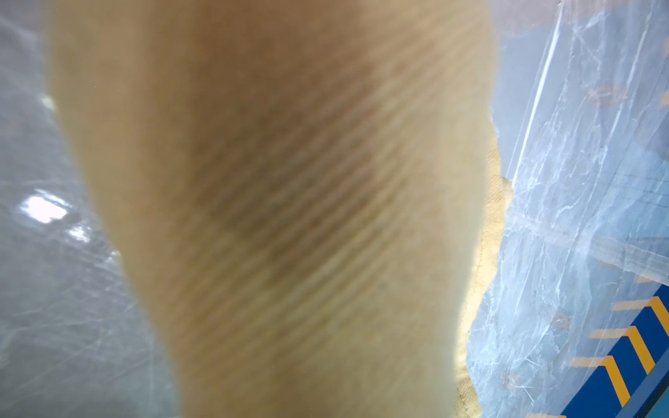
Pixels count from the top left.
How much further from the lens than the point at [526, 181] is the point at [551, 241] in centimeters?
5.0 centimeters
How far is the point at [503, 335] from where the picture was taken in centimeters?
26.0 centimeters
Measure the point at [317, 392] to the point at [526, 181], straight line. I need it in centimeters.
21.2 centimeters
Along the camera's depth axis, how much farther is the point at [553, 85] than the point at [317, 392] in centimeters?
10.1 centimeters
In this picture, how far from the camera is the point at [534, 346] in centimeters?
31.2 centimeters
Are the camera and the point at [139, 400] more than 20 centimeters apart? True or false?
false
